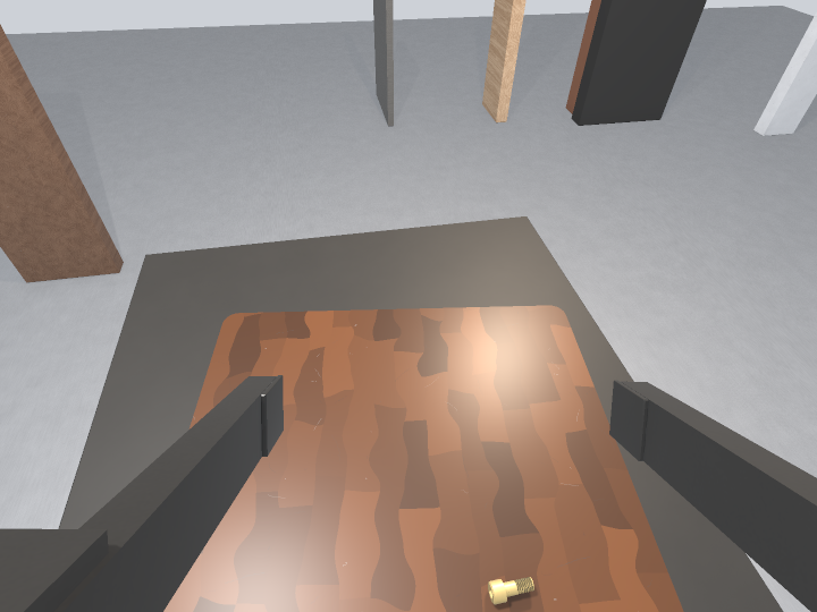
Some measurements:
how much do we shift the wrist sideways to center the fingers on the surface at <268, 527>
Left 126 mm
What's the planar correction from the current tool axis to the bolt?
Right 67 mm and down 210 mm
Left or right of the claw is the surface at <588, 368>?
Right
